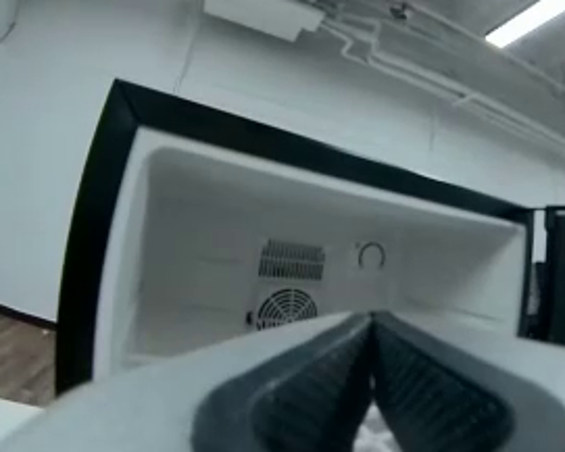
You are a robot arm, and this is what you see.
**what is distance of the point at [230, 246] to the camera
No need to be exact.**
0.39 meters

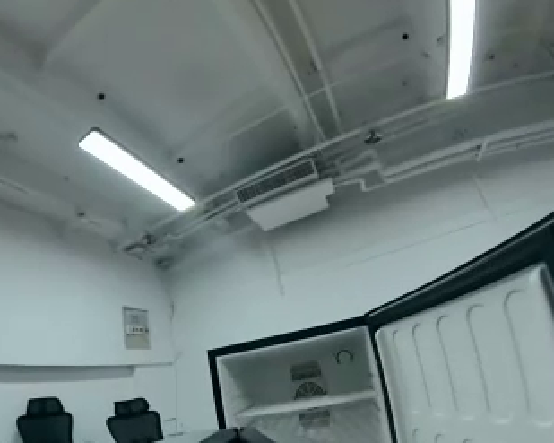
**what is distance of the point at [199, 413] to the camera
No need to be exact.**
2.72 meters

